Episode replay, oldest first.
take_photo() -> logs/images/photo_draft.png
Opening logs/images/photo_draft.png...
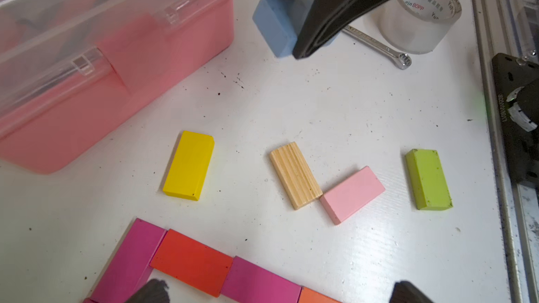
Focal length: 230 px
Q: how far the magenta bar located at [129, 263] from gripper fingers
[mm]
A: 150
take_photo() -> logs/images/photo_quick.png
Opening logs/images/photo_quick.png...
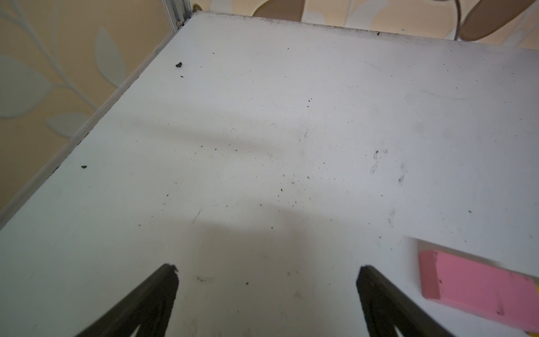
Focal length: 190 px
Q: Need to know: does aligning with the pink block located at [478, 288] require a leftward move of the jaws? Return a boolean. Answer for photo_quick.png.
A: false
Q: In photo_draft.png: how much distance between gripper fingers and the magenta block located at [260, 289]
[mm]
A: 104
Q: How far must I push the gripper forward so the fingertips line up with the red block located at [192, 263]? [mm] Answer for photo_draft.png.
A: 70
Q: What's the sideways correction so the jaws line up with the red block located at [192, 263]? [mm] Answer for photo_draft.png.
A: 71 left
